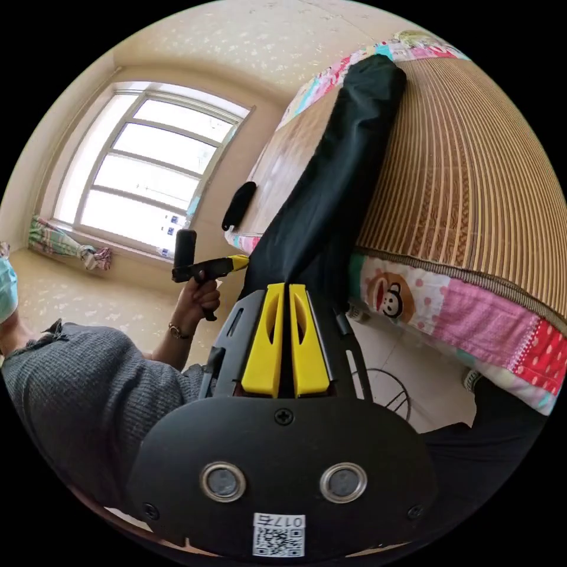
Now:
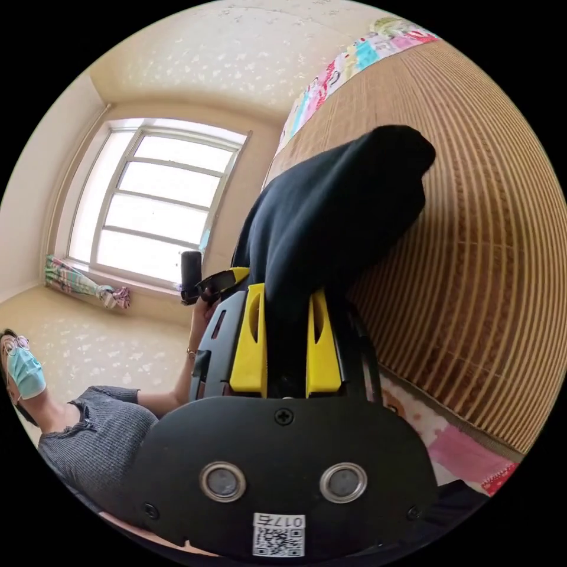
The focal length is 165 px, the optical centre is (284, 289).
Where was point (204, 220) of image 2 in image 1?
[195, 186]
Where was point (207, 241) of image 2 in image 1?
[196, 208]
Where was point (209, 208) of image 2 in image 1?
[202, 175]
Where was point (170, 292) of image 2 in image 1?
[152, 256]
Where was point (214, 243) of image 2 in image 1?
[203, 210]
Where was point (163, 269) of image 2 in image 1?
[147, 232]
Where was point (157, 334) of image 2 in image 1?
[135, 298]
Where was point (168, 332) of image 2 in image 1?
[146, 297]
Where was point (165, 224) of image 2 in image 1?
[155, 187]
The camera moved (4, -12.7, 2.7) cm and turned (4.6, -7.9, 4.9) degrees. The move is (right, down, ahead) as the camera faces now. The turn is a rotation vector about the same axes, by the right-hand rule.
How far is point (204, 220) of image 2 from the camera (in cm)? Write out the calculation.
Same point in image 1: (195, 186)
Lens distortion: too large to triangulate
Estimated depth ≈ 138.4 cm
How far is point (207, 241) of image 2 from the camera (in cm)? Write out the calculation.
Same point in image 1: (196, 208)
Lens distortion: too large to triangulate
Estimated depth ≈ 134.1 cm
